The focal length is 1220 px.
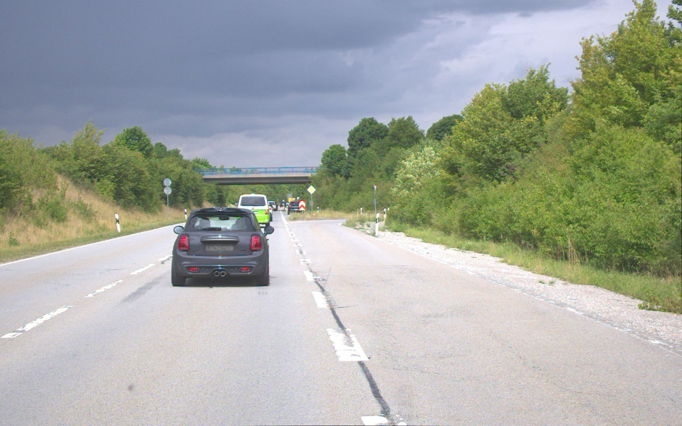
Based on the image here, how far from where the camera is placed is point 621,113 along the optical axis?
3662 centimetres

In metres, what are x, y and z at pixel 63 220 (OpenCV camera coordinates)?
(-13.82, 0.59, 61.01)

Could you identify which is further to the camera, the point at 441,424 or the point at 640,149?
the point at 640,149

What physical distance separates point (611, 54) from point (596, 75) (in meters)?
3.77

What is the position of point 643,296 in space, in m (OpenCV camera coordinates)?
(5.71, 1.63, 22.77)

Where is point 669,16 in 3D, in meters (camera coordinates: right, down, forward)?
(10.66, -6.14, 39.21)

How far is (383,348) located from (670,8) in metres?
29.0

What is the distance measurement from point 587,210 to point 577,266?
2652 millimetres

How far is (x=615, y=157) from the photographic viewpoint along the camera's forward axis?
33.0 metres

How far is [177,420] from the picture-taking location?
8.62m

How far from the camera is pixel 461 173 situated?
64.7 m

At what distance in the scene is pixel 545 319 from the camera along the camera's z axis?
52.5ft

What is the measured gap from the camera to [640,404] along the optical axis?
927 cm

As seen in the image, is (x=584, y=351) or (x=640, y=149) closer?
(x=584, y=351)

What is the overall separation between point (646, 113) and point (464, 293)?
17.0 metres

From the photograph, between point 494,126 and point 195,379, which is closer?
point 195,379

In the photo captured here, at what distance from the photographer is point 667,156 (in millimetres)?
30004

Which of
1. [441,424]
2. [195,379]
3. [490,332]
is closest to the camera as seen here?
[441,424]

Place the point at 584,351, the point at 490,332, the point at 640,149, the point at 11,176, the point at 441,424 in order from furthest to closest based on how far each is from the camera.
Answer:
the point at 11,176
the point at 640,149
the point at 490,332
the point at 584,351
the point at 441,424

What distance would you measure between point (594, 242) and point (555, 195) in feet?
27.4

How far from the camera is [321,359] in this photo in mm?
11963

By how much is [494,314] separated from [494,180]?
38749 millimetres

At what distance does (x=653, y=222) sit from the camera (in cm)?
2557
